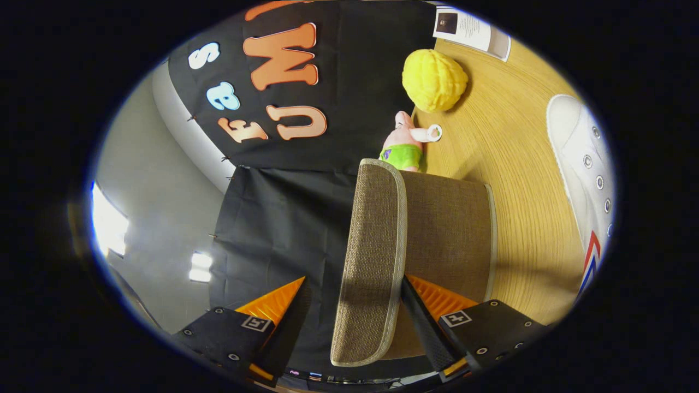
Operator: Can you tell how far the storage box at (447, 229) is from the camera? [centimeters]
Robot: about 16.9 centimeters
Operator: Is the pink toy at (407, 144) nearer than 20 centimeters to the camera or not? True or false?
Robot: false
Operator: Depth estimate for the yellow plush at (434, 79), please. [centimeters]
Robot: about 20.0 centimeters
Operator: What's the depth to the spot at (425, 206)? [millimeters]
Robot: about 177 millimeters
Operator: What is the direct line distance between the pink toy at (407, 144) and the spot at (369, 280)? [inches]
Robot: about 15.7 inches
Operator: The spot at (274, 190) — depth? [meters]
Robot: about 1.124 meters
